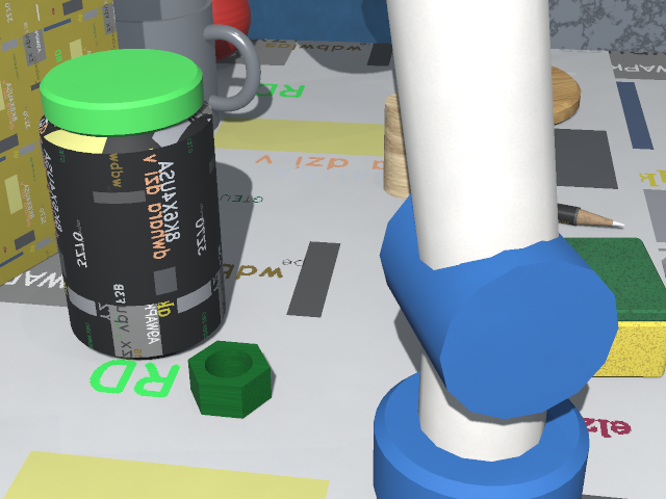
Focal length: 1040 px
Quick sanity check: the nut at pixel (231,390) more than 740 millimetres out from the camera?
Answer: nope
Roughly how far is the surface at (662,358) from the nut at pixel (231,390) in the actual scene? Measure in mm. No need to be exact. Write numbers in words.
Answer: one hundred ninety millimetres
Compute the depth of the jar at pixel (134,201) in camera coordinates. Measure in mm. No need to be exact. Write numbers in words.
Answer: four hundred thirty-five millimetres
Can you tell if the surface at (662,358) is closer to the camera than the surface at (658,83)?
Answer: yep
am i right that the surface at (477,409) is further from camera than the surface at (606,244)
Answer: nope
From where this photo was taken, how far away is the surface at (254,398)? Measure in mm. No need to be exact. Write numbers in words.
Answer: four hundred forty-seven millimetres
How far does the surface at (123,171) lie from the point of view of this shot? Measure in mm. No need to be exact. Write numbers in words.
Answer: four hundred twenty-seven millimetres
